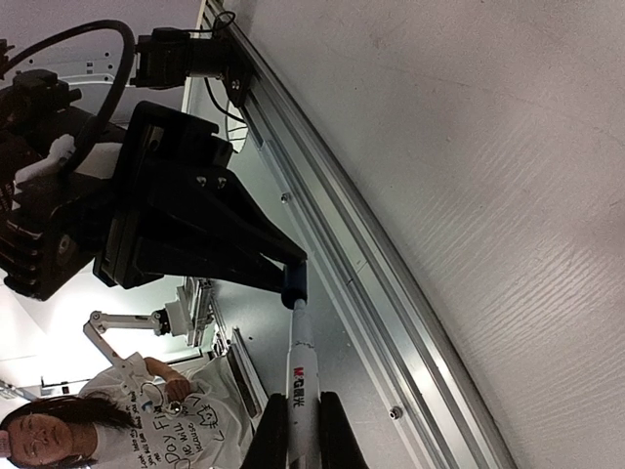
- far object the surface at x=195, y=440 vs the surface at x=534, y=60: surface at x=195, y=440
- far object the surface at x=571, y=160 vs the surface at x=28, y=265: surface at x=571, y=160
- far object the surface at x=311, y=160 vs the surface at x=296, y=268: surface at x=311, y=160
